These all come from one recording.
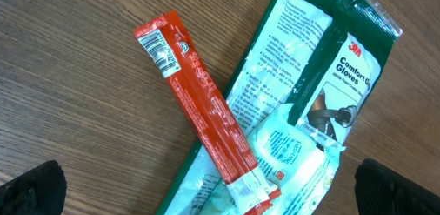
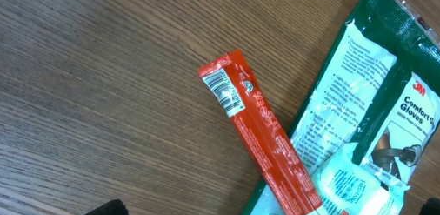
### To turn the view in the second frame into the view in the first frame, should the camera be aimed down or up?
Down

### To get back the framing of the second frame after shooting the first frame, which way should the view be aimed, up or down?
Up

